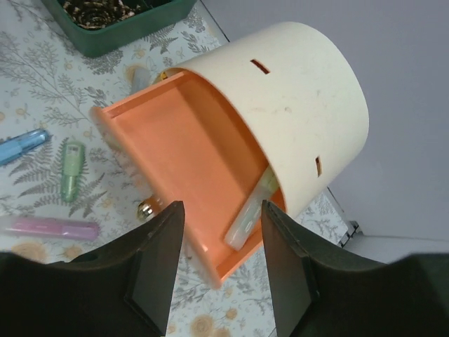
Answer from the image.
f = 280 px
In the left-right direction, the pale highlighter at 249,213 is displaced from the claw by 27 mm to the right.
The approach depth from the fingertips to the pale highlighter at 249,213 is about 73 mm.
